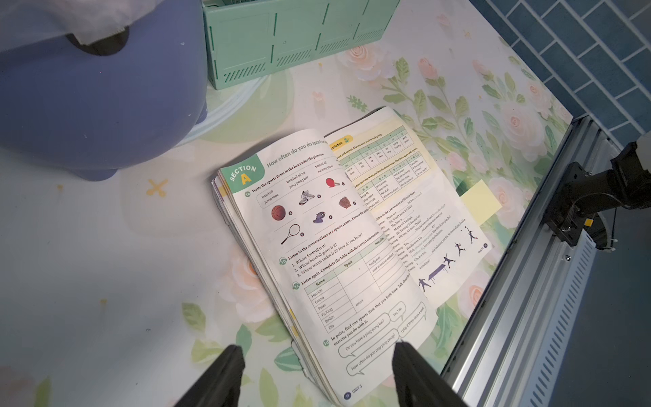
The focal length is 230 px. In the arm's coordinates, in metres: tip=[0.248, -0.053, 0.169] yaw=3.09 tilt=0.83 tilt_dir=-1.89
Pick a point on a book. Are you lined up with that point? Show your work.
Book: at (362, 240)
Going straight down, the gripper lands at: (280, 309)
Offset right in the picture ≈ 0.091 m
Offset up in the picture ≈ 0.069 m
Picture right, in the arm's axes = (cos(yaw), sin(yaw)) = (cos(3.09), sin(3.09)) = (-0.999, 0.052)
Picture up, in the arm's axes = (-sin(yaw), cos(yaw)) = (-0.052, -0.999)
Move = offset right × picture right + offset up × picture up = 0.091 × (-0.999, 0.052) + 0.069 × (-0.052, -0.999) = (-0.094, -0.064) m
Target = tip + move = (0.248, -0.053) + (-0.094, -0.064) = (0.154, -0.117) m
Length of the move = √((-0.094)² + (-0.064)²) = 0.114 m
Lined up (within 0.02 m)? 0.114 ≥ 0.02, so no
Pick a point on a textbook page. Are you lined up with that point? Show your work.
Textbook page: at (439, 242)
Going straight down, the gripper lands at: (280, 309)
Offset right in the picture ≈ 0.215 m
Offset up in the picture ≈ 0.075 m
Picture right, in the arm's axes = (cos(yaw), sin(yaw)) = (cos(3.09), sin(3.09)) = (-0.999, 0.052)
Picture up, in the arm's axes = (-sin(yaw), cos(yaw)) = (-0.052, -0.999)
Move = offset right × picture right + offset up × picture up = 0.215 × (-0.999, 0.052) + 0.075 × (-0.052, -0.999) = (-0.219, -0.064) m
Target = tip + move = (0.248, -0.053) + (-0.219, -0.064) = (0.029, -0.117) m
Length of the move = √((-0.219)² + (-0.064)²) = 0.228 m
Lined up (within 0.02 m)? 0.228 ≥ 0.02, so no
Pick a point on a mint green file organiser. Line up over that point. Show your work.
Mint green file organiser: at (263, 36)
Going straight down, the gripper lands at: (280, 309)
Offset right in the picture ≈ -0.040 m
Offset up in the picture ≈ 0.280 m
Picture right, in the arm's axes = (cos(yaw), sin(yaw)) = (cos(3.09), sin(3.09)) = (-0.999, 0.052)
Picture up, in the arm's axes = (-sin(yaw), cos(yaw)) = (-0.052, -0.999)
Move = offset right × picture right + offset up × picture up = -0.040 × (-0.999, 0.052) + 0.280 × (-0.052, -0.999) = (0.025, -0.282) m
Target = tip + move = (0.248, -0.053) + (0.025, -0.282) = (0.273, -0.335) m
Length of the move = √(0.025² + (-0.282)²) = 0.283 m
Lined up before moving (within 0.02 m)? 0.283 ≥ 0.02, so no
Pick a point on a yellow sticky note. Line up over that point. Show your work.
Yellow sticky note: at (482, 204)
Going straight down, the gripper lands at: (280, 309)
Offset right in the picture ≈ 0.308 m
Offset up in the picture ≈ 0.136 m
Picture right, in the arm's axes = (cos(yaw), sin(yaw)) = (cos(3.09), sin(3.09)) = (-0.999, 0.052)
Picture up, in the arm's axes = (-sin(yaw), cos(yaw)) = (-0.052, -0.999)
Move = offset right × picture right + offset up × picture up = 0.308 × (-0.999, 0.052) + 0.136 × (-0.052, -0.999) = (-0.315, -0.120) m
Target = tip + move = (0.248, -0.053) + (-0.315, -0.120) = (-0.067, -0.173) m
Length of the move = √((-0.315)² + (-0.120)²) = 0.337 m
Lined up before moving (within 0.02 m)? 0.337 ≥ 0.02, so no
